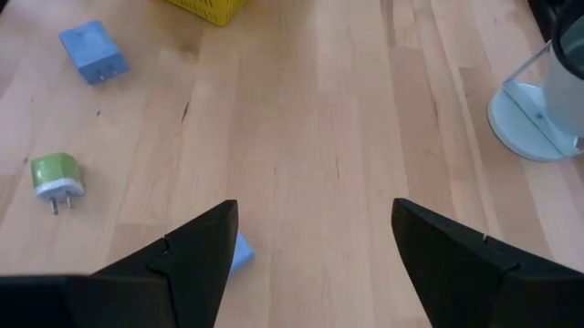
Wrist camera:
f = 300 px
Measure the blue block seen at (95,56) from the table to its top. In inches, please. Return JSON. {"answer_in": 1.1}
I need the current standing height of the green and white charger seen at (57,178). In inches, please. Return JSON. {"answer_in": 1.1}
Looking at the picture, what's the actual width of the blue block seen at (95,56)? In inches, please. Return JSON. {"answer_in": 1.7}
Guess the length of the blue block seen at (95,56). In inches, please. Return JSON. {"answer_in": 2.4}
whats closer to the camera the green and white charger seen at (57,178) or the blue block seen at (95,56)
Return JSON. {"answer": "green and white charger"}
